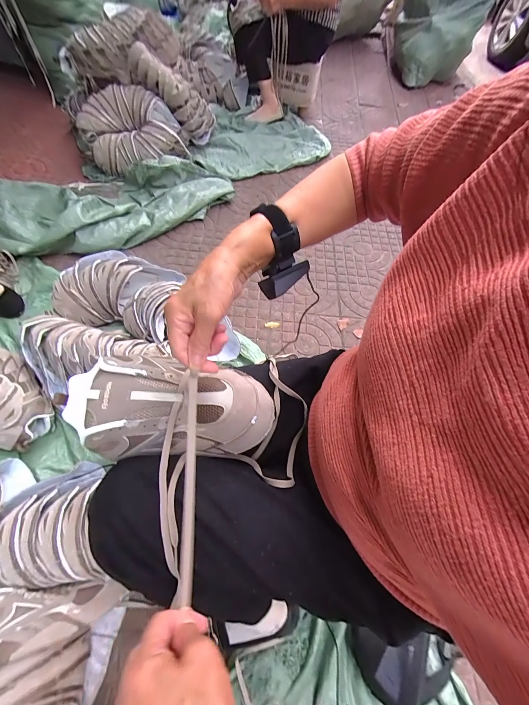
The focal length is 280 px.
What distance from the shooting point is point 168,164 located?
1109 mm

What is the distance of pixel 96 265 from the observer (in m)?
0.761

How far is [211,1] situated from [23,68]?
1032 millimetres

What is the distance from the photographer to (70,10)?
37.70 inches

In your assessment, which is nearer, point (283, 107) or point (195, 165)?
point (195, 165)

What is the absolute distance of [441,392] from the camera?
7.45 inches

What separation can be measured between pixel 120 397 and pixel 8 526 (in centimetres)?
37.1

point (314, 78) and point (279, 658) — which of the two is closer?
point (279, 658)

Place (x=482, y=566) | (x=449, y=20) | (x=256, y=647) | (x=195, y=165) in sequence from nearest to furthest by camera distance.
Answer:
1. (x=482, y=566)
2. (x=256, y=647)
3. (x=195, y=165)
4. (x=449, y=20)

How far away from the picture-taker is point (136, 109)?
1060 mm

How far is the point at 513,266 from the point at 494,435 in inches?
3.76

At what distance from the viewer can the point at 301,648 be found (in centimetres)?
54.0

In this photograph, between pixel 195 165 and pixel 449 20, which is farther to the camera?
pixel 449 20

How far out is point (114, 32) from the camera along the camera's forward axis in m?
0.899

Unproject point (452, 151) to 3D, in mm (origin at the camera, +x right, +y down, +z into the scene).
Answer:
(150, -161, 225)

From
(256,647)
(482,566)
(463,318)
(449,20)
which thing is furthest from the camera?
(449,20)

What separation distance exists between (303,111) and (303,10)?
448mm

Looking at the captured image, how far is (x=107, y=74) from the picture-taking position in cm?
98.1

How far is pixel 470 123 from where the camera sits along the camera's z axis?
0.692ft

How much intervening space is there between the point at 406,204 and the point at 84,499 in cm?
67.1

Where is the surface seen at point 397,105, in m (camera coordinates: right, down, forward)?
(0.843, -1.567, 1.782)

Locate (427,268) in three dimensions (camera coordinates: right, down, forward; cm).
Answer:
(12.7, -6.6, 21.9)

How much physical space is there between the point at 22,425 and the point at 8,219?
0.701 m
